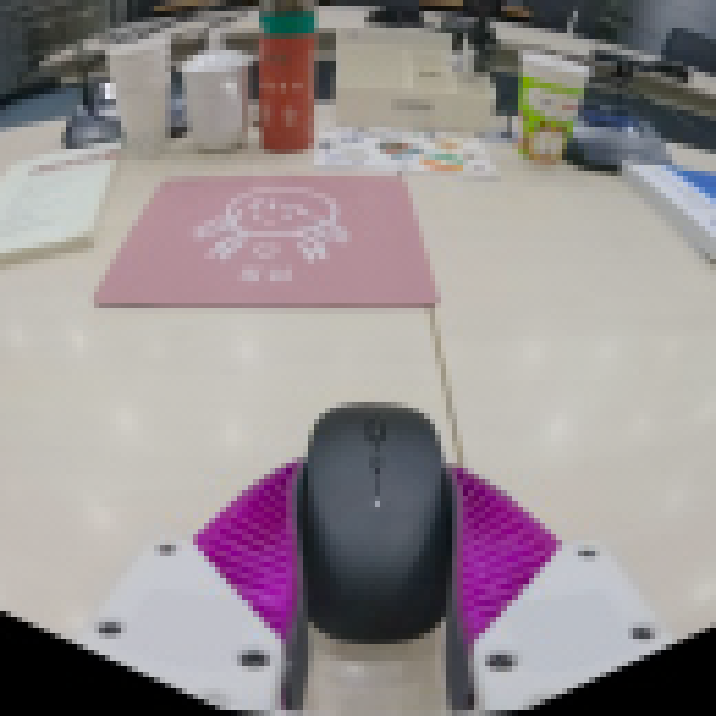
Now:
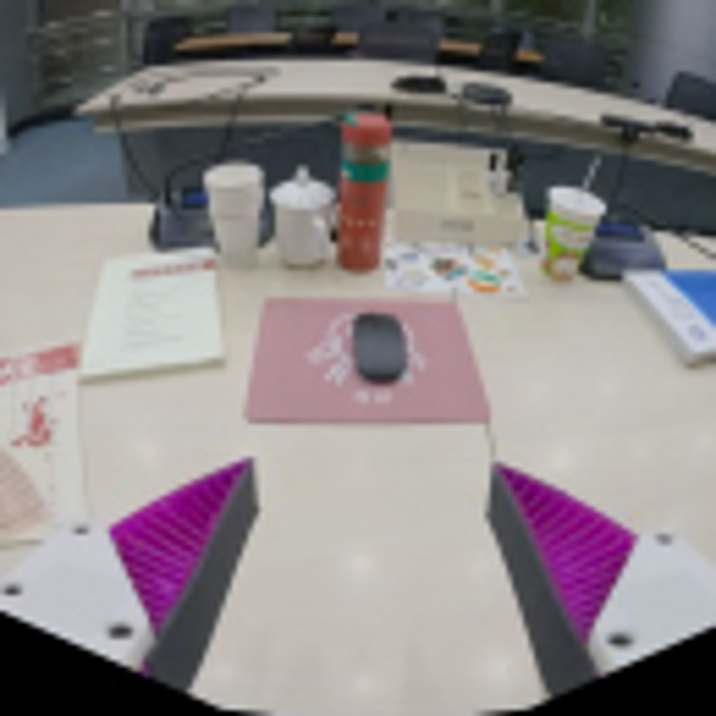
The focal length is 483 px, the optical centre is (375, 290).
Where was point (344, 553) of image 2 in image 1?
[170, 490]
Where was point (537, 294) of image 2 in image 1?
[511, 175]
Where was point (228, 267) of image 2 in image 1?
[133, 156]
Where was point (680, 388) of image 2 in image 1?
[701, 287]
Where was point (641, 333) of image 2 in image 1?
[650, 224]
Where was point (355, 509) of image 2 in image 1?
[202, 423]
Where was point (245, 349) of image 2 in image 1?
[120, 229]
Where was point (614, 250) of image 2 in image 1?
[608, 141]
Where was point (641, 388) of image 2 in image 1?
[658, 281]
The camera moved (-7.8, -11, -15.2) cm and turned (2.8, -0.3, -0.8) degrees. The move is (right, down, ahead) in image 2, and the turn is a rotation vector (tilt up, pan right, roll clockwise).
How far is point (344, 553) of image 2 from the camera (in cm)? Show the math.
In image 1: (170, 490)
Lens distortion: too large to triangulate
Depth ≈ 36.0 cm
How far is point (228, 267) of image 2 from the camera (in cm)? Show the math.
In image 1: (133, 156)
Lens distortion: too large to triangulate
Depth ≈ 69.4 cm
